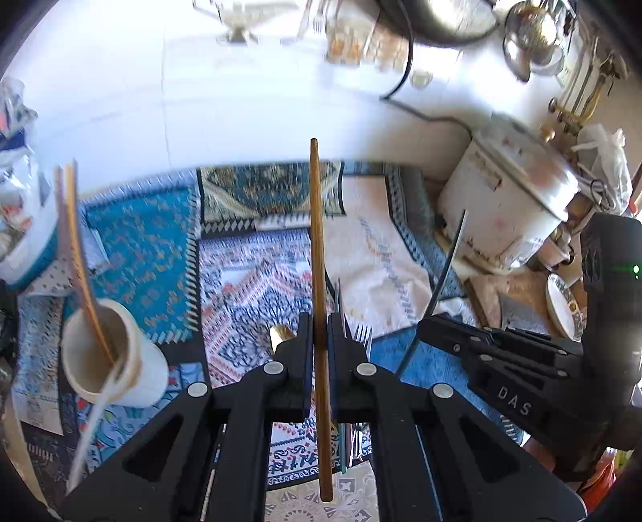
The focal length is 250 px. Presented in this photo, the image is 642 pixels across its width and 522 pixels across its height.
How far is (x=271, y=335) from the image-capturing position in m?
0.257

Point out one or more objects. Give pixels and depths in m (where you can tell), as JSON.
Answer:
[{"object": "white cup", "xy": [104, 363]}, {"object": "patterned cloth", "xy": [249, 273], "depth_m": 0.311}, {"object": "white rice cooker", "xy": [509, 200], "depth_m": 0.305}, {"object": "brown wooden chopstick", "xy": [317, 241], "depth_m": 0.128}, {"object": "black cable", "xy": [405, 76]}]

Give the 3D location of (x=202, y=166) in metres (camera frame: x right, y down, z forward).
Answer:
(-0.185, -0.142, 0.333)

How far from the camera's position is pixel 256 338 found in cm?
26.3

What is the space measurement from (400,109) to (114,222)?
515 mm

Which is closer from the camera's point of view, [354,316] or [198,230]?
[354,316]

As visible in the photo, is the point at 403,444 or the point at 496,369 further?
the point at 496,369

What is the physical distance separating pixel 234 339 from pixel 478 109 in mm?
588

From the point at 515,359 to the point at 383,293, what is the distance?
249 mm

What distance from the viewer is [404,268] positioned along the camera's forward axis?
14.76 inches

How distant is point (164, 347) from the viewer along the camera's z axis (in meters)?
0.224

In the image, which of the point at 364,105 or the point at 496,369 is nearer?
the point at 496,369

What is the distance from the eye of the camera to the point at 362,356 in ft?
0.287

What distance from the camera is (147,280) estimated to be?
0.265m

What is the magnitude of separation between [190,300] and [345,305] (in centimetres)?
19.4

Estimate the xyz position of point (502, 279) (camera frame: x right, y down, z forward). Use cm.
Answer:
(36.8, 4.3, 40.2)

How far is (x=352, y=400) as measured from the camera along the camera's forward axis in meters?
0.069

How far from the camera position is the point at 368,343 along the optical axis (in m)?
0.283
